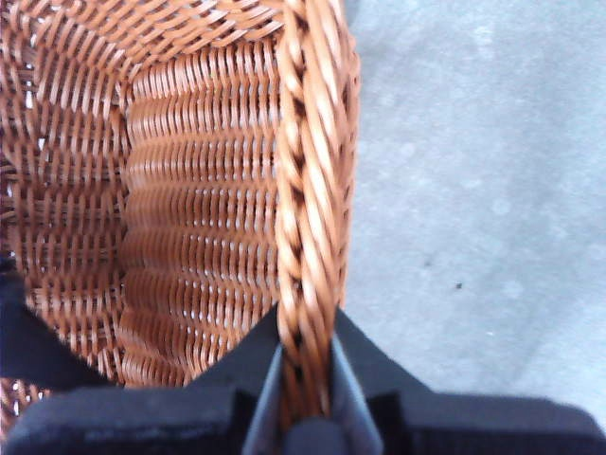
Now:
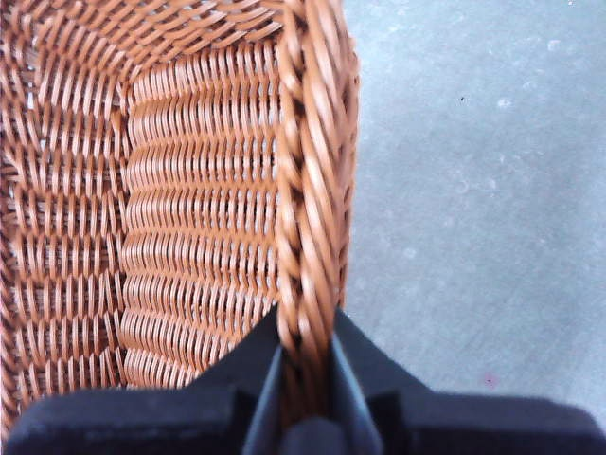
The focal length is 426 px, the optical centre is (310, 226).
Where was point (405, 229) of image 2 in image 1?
[594, 213]
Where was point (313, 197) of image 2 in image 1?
moved
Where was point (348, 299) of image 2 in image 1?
[492, 309]
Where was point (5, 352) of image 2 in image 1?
out of view
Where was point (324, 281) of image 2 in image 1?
moved
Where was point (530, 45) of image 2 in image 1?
out of view
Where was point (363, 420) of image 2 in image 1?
on the gripper
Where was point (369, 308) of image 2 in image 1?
[524, 326]
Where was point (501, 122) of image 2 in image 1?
out of view
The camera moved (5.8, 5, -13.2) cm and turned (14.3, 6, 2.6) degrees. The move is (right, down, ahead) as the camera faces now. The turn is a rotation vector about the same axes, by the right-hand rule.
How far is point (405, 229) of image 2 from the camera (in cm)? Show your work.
Same point in image 1: (594, 213)
Lens distortion: small
Without the rotation = (594, 213) rotated by (-14.3, -6, -2.6) degrees = (540, 307)
Parallax in x = 540 - 405 = 135 px
Pixels from centre = 540 - 310 = 230 px
Depth = (focal length * move right - pixels from centre * move ahead) / parallax = (426 * 5.8 - 230 * (-13.2)) / 135 = (2470.8 - (-3036)) / 135 = 5506.8 / 135 = 40.8 cm
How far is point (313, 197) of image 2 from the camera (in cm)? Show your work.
Same point in image 1: it moved, so can't triangulate
Depth: about 9.3 cm
